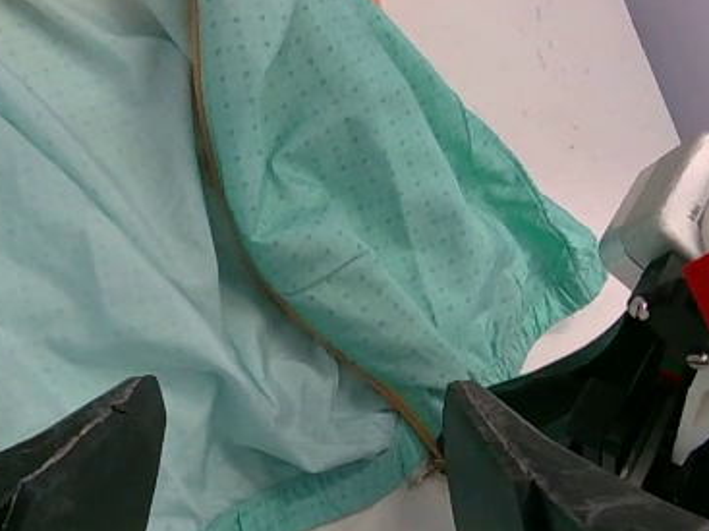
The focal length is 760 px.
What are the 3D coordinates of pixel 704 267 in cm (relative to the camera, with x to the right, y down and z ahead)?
(7.9, 0.1, 17.3)

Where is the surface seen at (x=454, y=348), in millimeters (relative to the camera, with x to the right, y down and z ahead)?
(45, 38, 343)

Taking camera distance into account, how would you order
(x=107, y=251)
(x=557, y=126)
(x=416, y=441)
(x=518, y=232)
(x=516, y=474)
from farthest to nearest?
1. (x=557, y=126)
2. (x=518, y=232)
3. (x=416, y=441)
4. (x=107, y=251)
5. (x=516, y=474)

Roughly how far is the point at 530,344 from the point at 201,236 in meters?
0.203

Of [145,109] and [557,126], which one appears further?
[557,126]

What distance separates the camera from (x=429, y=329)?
326mm

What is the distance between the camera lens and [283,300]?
0.308 meters

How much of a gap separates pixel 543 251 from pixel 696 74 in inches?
15.75

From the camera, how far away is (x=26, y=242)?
0.256m

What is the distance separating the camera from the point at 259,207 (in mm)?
290

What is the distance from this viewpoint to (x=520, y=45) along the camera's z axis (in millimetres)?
543

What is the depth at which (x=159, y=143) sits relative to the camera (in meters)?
0.310

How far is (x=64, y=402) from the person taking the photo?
0.813 ft

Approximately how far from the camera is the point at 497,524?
10.0cm

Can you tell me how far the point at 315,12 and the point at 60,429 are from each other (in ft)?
0.790

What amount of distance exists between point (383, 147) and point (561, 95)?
0.281 metres

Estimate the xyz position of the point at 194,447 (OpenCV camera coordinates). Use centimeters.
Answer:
(-5.8, 6.6, 27.1)

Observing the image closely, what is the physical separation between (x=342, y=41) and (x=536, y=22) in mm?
297

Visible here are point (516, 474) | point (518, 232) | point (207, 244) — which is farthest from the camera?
point (518, 232)

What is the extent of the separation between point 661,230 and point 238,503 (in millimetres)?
178

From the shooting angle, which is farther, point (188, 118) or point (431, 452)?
point (431, 452)

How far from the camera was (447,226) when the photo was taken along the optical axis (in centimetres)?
34.0

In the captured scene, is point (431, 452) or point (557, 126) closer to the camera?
point (431, 452)
